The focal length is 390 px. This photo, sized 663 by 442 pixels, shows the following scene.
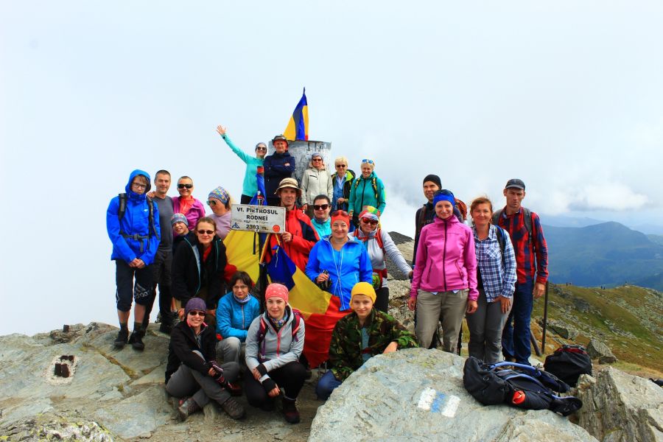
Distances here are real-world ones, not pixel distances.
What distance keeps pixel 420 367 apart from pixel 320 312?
2626mm

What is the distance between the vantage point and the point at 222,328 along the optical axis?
305 inches

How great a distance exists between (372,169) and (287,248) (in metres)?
4.34

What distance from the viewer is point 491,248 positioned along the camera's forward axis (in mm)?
7766

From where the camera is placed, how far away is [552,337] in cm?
3644

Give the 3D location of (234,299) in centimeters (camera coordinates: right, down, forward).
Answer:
(-195, 158, 789)

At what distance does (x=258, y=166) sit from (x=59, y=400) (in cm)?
776

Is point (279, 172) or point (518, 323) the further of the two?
point (279, 172)

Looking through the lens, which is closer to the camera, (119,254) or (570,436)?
(570,436)

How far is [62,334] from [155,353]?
18.7 feet

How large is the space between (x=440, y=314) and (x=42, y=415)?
21.1ft

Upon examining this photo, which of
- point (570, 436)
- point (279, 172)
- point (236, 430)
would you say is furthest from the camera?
point (279, 172)

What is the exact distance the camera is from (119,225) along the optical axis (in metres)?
8.88

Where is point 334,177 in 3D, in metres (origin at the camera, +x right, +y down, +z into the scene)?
(0.09, -1.52, 13.88)

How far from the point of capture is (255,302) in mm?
7938

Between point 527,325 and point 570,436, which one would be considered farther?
point 527,325

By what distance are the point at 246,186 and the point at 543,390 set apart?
9913 millimetres

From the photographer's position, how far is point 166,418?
7.18 m

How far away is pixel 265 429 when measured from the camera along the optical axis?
6.79m

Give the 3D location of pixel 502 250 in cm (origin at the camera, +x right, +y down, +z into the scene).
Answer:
(342, 58, 787)

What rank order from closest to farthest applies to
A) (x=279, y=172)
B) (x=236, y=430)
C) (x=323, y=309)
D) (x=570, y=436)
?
(x=570, y=436) < (x=236, y=430) < (x=323, y=309) < (x=279, y=172)

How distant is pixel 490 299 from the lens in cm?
774

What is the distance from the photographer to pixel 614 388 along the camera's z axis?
6262mm
